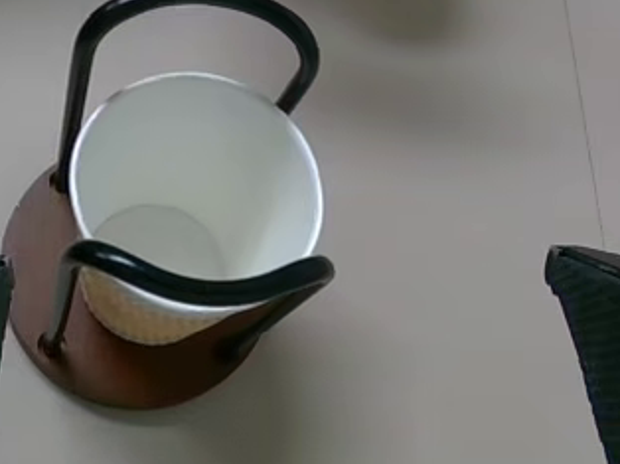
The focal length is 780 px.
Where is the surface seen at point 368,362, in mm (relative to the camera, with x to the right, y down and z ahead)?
(21, 50, 312)

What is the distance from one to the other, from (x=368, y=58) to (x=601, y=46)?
0.471 feet

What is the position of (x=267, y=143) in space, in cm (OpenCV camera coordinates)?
(-1.3, -2.7, 23.7)

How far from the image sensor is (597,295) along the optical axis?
9.9 centimetres

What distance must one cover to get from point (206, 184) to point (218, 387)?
0.076 metres

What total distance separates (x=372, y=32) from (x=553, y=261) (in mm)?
288

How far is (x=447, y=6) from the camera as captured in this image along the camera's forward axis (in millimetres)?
406

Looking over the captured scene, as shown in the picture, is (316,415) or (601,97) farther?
(601,97)

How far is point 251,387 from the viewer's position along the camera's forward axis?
0.293 meters

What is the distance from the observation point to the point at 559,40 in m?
0.426

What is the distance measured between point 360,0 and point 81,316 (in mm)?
215

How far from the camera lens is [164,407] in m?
0.277

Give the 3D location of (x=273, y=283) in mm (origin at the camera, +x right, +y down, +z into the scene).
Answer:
(-9, 12, 185)

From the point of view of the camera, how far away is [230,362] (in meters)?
0.288

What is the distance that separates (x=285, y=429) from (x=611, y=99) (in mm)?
251

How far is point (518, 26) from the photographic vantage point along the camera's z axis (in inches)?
16.51

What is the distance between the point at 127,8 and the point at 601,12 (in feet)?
1.085

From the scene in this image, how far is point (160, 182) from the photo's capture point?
274 mm

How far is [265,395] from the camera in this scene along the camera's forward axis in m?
0.294
